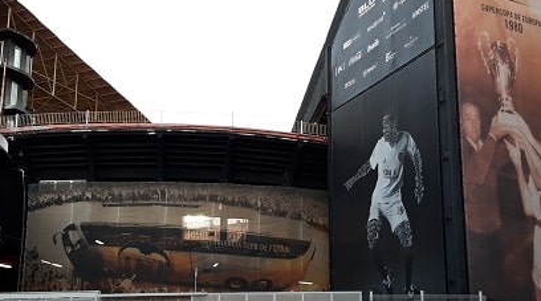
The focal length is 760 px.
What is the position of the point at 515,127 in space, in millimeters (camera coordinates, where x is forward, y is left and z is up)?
(34246, -10976, 996)

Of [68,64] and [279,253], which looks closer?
[279,253]

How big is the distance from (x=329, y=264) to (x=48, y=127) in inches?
703

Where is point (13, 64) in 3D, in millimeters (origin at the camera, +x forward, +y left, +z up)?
(51815, 17508, 5860)

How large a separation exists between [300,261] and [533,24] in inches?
709

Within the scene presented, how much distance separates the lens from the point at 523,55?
117 ft

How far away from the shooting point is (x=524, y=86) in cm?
3522

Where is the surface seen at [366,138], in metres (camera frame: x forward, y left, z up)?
(39.00, -4.92, 0.60)

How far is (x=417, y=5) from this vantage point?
3582cm

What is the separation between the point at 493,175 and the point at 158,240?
63.0 feet

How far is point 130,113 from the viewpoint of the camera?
46.6 m

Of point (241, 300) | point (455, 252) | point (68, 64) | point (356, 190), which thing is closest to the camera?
point (241, 300)

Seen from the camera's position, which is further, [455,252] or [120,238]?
[120,238]

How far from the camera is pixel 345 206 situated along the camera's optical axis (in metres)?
40.5

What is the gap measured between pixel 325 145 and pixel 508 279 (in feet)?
50.9

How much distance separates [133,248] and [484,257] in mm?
19959

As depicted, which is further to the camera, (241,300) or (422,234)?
(422,234)

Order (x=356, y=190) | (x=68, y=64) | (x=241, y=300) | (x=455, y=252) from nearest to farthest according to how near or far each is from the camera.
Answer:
(x=241, y=300) < (x=455, y=252) < (x=356, y=190) < (x=68, y=64)

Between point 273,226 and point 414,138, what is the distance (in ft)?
40.5

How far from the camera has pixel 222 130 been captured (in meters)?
43.3

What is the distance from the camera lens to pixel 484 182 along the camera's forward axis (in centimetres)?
3262

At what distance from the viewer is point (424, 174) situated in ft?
111

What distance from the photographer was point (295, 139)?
44090 mm
